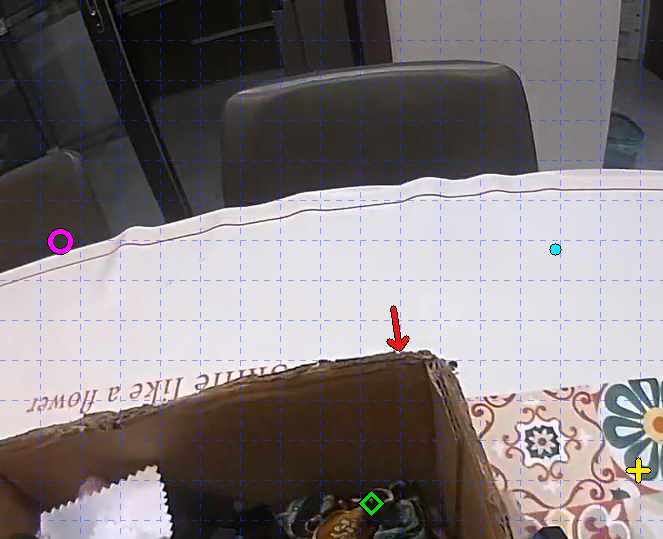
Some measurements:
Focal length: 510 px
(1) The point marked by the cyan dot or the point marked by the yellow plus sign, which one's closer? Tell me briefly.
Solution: Should be the point marked by the yellow plus sign.
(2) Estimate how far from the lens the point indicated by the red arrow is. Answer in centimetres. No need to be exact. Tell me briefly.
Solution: It's roughly 40 cm from the lens.
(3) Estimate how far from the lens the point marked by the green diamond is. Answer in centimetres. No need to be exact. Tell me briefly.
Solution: It's about 24 cm away.
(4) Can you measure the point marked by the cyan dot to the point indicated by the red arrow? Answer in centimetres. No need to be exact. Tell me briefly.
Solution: That's roughly 19 cm.
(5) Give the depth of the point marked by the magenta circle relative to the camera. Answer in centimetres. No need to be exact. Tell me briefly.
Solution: Approximately 66 cm.
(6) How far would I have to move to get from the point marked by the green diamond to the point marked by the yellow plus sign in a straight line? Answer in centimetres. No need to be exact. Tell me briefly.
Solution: Around 19 cm.
